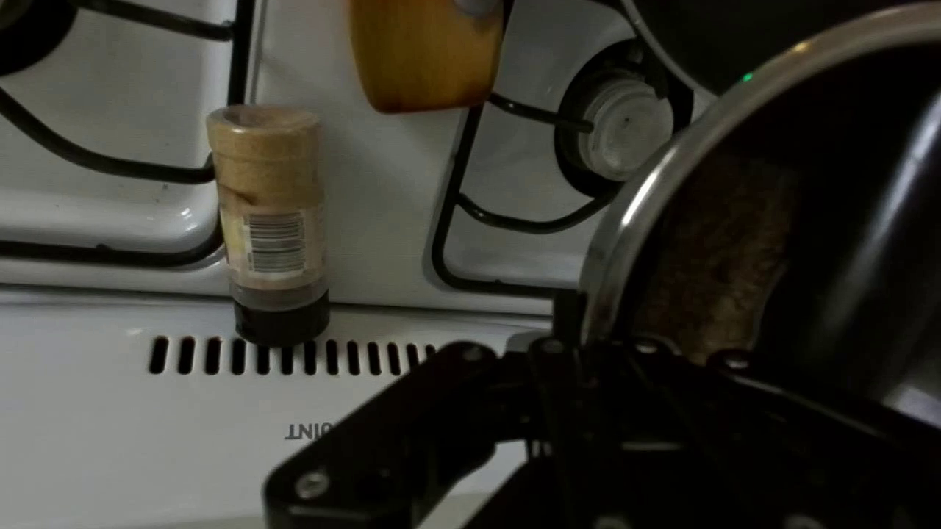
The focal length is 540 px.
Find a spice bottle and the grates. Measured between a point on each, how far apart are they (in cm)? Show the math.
Spice bottle: pixel (273, 221), depth ≈ 21.9 cm
Grates: pixel (104, 256), depth ≈ 24.8 cm
Offset in the image plane ≈ 9.0 cm
Depth offset = 24.8 - 21.9 = 2.9 cm
Distance = √(offset in the image plane² + depth offset²) = √(9.0² + 2.9²) = 9.5 cm
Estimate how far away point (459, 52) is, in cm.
24.6
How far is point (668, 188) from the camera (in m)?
0.134
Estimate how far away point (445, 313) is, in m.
0.332
